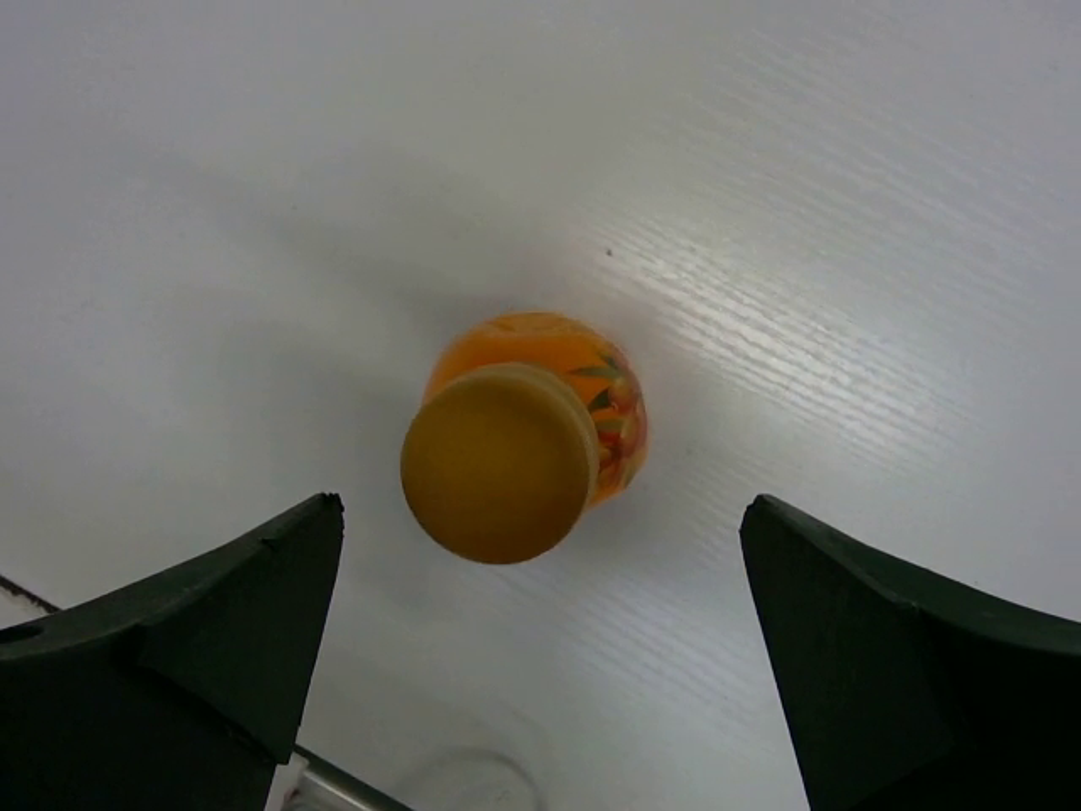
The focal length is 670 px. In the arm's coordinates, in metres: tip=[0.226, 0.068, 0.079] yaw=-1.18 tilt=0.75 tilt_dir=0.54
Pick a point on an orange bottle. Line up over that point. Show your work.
Orange bottle: pixel (527, 435)
Spot straight below the gripper: (540, 510)
Error right in the image ~ 0.000 m
Error up in the image ~ 0.019 m
Image right, in the arm's axes = (cos(yaw), sin(yaw)) = (cos(-1.18), sin(-1.18)) = (0.381, -0.925)
Image up, in the arm's axes = (-sin(yaw), cos(yaw)) = (0.925, 0.381)
Move = error right * image right + error up * image up = 0.000 * (0.381, -0.925) + 0.019 * (0.925, 0.381) = (0.018, 0.007) m
Target = tip + move = (0.226, 0.068) + (0.018, 0.007) = (0.244, 0.075) m
Length of the move = sqrt(0.018**2 + 0.007**2) = 0.019 m
Lined up before moving (within 0.02 m)? 0.019 < 0.02, so yes
